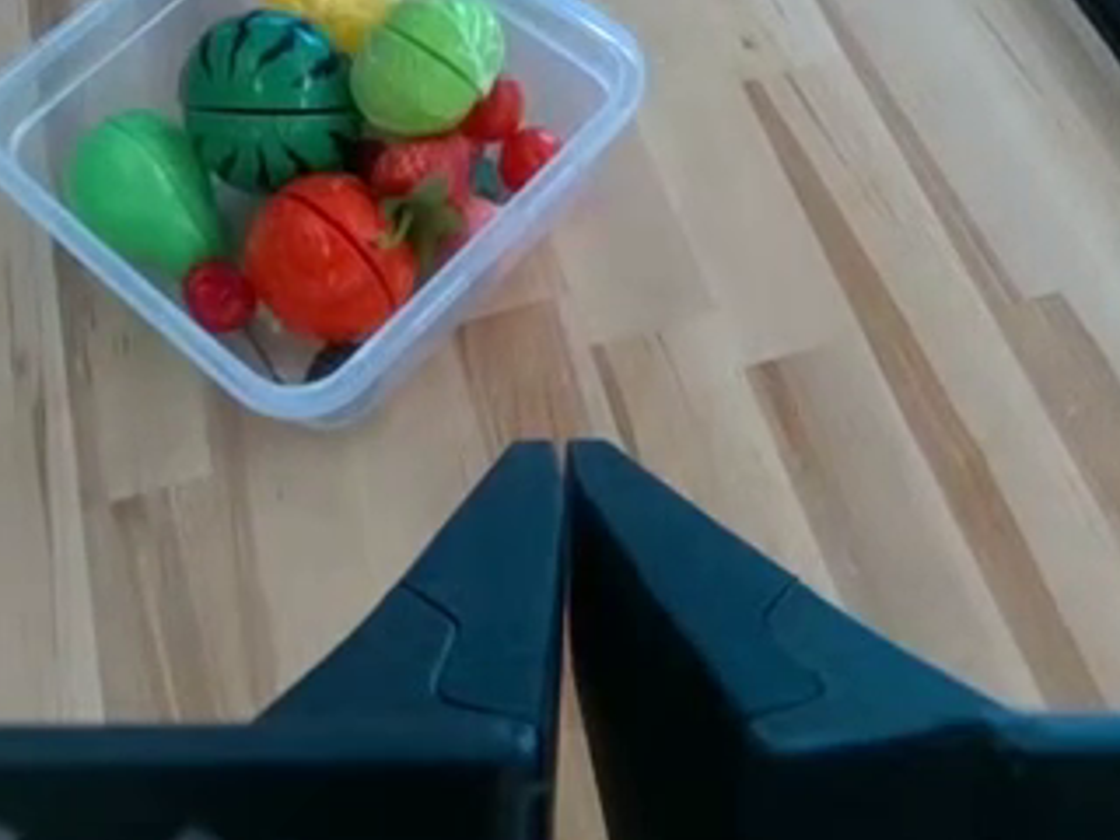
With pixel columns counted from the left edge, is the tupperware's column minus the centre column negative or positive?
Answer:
negative
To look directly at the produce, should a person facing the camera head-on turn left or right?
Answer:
right
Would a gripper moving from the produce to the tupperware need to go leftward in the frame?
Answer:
yes
